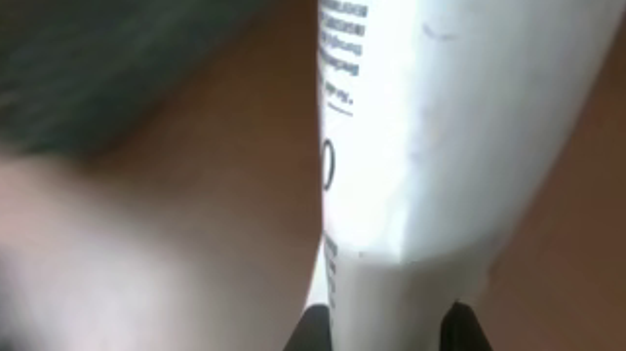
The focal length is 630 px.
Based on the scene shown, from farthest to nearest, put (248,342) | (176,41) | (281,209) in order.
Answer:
(176,41), (281,209), (248,342)

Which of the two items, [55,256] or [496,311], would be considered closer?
[496,311]

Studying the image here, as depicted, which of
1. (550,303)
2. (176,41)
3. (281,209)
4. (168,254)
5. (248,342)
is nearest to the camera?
(550,303)

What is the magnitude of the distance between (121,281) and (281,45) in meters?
0.244

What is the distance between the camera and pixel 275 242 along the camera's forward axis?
0.491 metres

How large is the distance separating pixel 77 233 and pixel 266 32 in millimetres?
251

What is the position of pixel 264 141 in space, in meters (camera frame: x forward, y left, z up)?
(0.541, 0.040, 0.030)

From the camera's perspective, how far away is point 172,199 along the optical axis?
1.853ft

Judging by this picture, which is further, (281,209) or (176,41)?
(176,41)

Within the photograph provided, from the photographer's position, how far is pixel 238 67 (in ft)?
1.958

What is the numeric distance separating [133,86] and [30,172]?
159 millimetres

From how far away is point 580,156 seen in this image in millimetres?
397

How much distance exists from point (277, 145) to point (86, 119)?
8.01 inches

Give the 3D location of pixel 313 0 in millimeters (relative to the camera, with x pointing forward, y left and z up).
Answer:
(586, -1, 164)

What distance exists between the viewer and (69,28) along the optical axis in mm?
541

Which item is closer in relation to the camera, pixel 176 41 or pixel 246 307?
pixel 246 307

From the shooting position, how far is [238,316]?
18.87 inches

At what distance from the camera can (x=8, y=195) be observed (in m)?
0.683

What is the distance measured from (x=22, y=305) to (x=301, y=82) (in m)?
0.316

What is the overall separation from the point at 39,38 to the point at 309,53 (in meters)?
0.222

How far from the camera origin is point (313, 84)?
542 mm

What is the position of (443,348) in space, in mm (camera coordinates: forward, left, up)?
(79, -16, -21)

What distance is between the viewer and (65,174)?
25.64 inches
